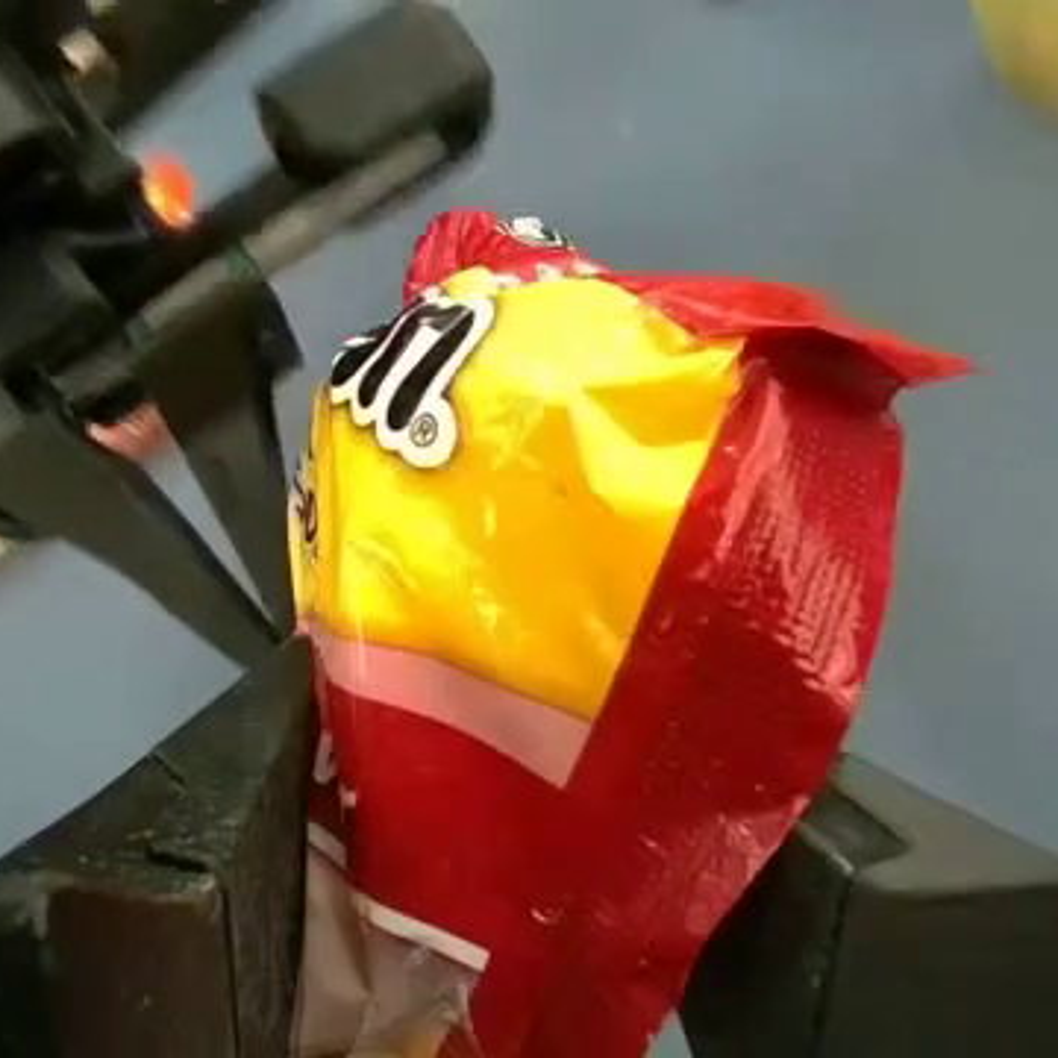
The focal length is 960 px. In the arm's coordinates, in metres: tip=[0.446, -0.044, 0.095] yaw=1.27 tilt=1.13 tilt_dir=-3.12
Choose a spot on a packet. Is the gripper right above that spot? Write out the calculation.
Packet: at (595, 495)
Going straight down, the gripper lands at: (493, 686)
Error right in the picture ≈ 0.030 m
Error up in the picture ≈ -0.012 m (as if seen from straight overhead; perspective puts the point's pixel above the landing spot)
Picture right, in the arm's axes = (cos(yaw), sin(yaw)) = (cos(1.27), sin(1.27)) = (0.296, 0.955)
Picture up, in the arm's axes = (-sin(yaw), cos(yaw)) = (-0.955, 0.296)
Move = error right × picture right + error up × picture up = 0.030 × (0.296, 0.955) + (-0.012) × (-0.955, 0.296) = (0.020, 0.025) m
New position = tip + move = (0.446, -0.044) + (0.020, 0.025) = (0.466, -0.019) m
Length of the move = √(0.020² + 0.025²) = 0.032 m
Lined up (within 0.02 m)? 0.032 ≥ 0.02, so no
